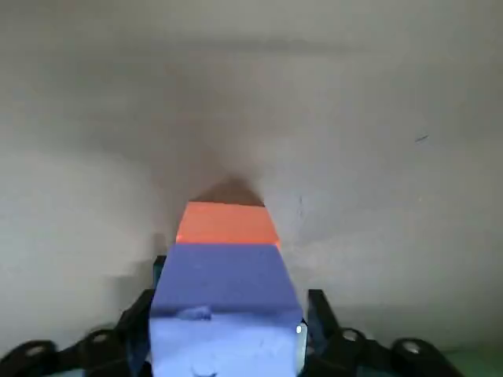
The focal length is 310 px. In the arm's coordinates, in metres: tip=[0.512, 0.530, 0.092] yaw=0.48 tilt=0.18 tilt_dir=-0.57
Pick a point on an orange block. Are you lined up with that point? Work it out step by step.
Orange block: pixel (229, 225)
Going straight down, the gripper lands at: (235, 296)
Gap right in the image ≈ -0.002 m
Gap up in the image ≈ 0.018 m
Image right, in the arm's axes = (cos(yaw), sin(yaw)) = (cos(0.48), sin(0.48)) = (0.887, 0.462)
Image up, in the arm's axes = (-sin(yaw), cos(yaw)) = (-0.462, 0.887)
Move = gap right · image right + gap up · image up = -0.002 · (0.887, 0.462) + 0.018 · (-0.462, 0.887) = (-0.010, 0.015) m
Goal = tip + move = (0.512, 0.530) + (-0.010, 0.015) = (0.502, 0.545) m
Length of the move = √((-0.010)² + 0.015²) = 0.018 m
Lined up (within 0.02 m)? 0.018 < 0.02, so yes
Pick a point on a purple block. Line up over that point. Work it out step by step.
Purple block: pixel (224, 311)
Going straight down, the gripper lands at: (235, 296)
Gap right in the image ≈ -0.005 m
Gap up in the image ≈ 0.018 m (as if seen from straight overhead; perspective puts the point's pixel below the landing spot)
Image right, in the arm's axes = (cos(yaw), sin(yaw)) = (cos(0.48), sin(0.48)) = (0.887, 0.462)
Image up, in the arm's axes = (-sin(yaw), cos(yaw)) = (-0.462, 0.887)
Move = gap right · image right + gap up · image up = -0.005 · (0.887, 0.462) + 0.018 · (-0.462, 0.887) = (-0.013, 0.014) m
Goal = tip + move = (0.512, 0.530) + (-0.013, 0.014) = (0.499, 0.544) m
Length of the move = √((-0.013)² + 0.014²) = 0.019 m
Lined up before the move (within 0.02 m)? 0.019 < 0.02, so yes
